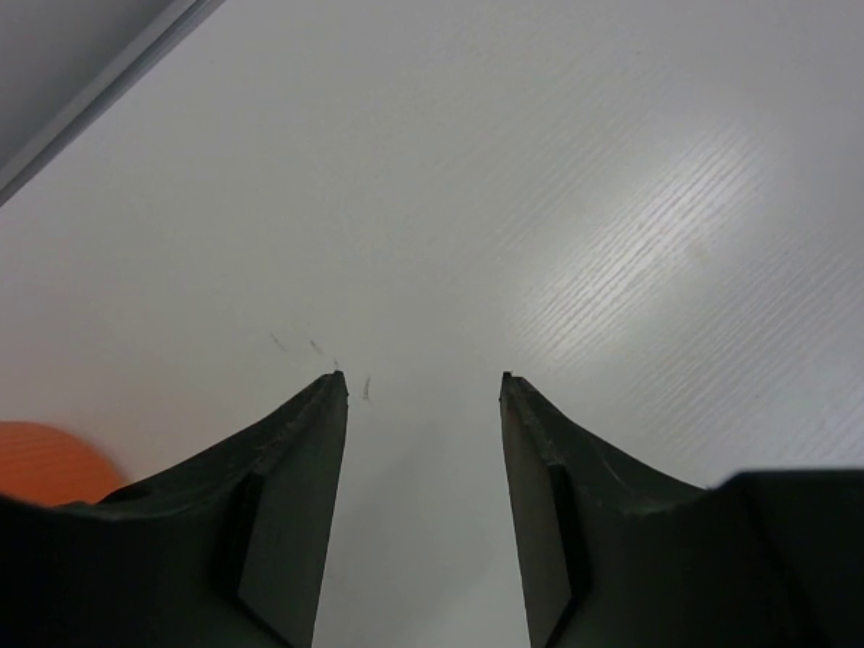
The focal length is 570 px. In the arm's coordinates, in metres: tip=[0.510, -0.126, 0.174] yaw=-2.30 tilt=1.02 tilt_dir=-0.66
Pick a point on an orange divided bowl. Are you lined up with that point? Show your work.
Orange divided bowl: pixel (32, 463)
Where the gripper would land, going straight down: (466, 397)
Error right in the picture ≈ -0.189 m
Error up in the picture ≈ -0.030 m
Picture right, in the arm's axes = (cos(yaw), sin(yaw)) = (cos(-2.30), sin(-2.30)) = (-0.666, -0.746)
Picture up, in the arm's axes = (-sin(yaw), cos(yaw)) = (0.746, -0.666)
Move = error right × picture right + error up × picture up = -0.189 × (-0.666, -0.746) + (-0.030) × (0.746, -0.666) = (0.103, 0.161) m
Goal = tip + move = (0.510, -0.126) + (0.103, 0.161) = (0.613, 0.035) m
Length of the move = √(0.103² + 0.161²) = 0.191 m
Lined up (within 0.02 m)? 0.191 ≥ 0.02, so no
